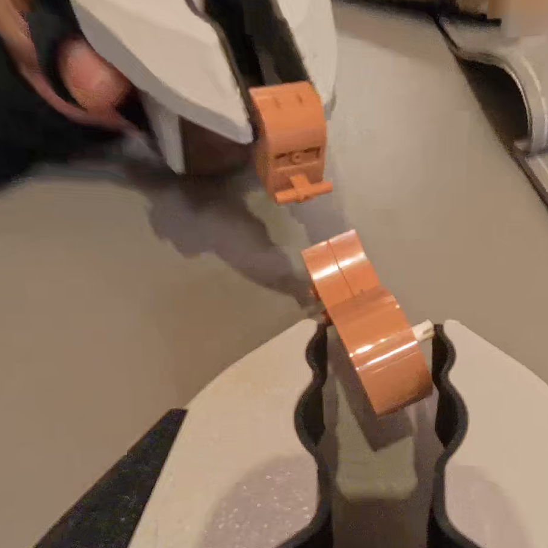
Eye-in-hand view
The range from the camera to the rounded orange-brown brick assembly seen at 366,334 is 11.2 cm.
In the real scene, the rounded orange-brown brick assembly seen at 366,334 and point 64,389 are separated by 15.7 cm, point to point.
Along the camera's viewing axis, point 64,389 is 22.2 cm out.
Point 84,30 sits 15.5 cm from the camera.
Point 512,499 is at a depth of 6.5 cm.
